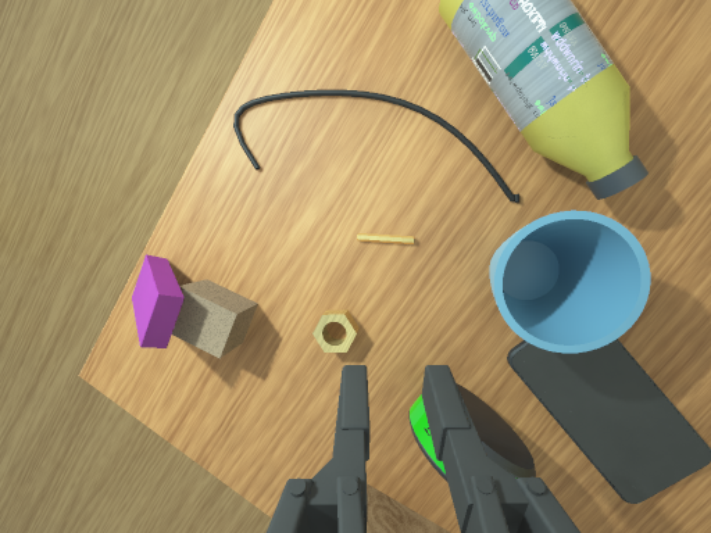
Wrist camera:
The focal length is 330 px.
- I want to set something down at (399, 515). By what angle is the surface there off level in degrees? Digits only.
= 90
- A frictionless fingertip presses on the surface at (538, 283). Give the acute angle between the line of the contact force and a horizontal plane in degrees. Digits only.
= 90
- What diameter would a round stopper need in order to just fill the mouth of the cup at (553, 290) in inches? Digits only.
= 2.9
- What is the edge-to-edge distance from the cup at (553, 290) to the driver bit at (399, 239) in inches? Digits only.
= 2.3
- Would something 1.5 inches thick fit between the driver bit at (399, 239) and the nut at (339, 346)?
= Yes
